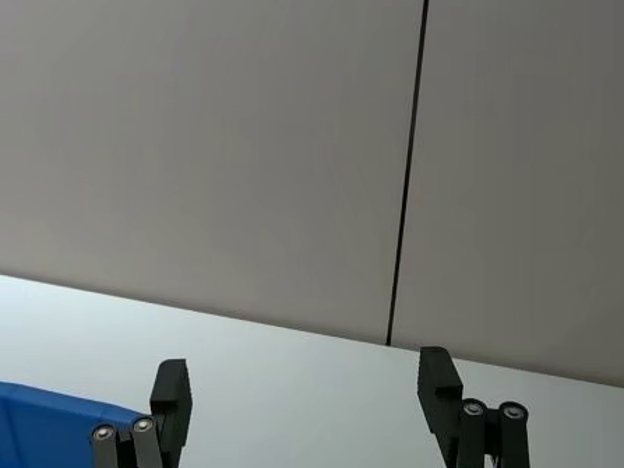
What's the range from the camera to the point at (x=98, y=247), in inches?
Roughly 25.0 in from the viewpoint.

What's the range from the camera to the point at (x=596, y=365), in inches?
Roughly 20.9 in from the viewpoint.

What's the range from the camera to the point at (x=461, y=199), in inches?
Roughly 19.9 in from the viewpoint.

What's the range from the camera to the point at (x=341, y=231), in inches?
Roughly 21.5 in from the viewpoint.

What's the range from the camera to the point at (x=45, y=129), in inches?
Roughly 23.4 in from the viewpoint.

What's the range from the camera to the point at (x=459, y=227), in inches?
Roughly 20.3 in from the viewpoint.

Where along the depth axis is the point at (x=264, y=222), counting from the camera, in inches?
I'd say 22.3 in.

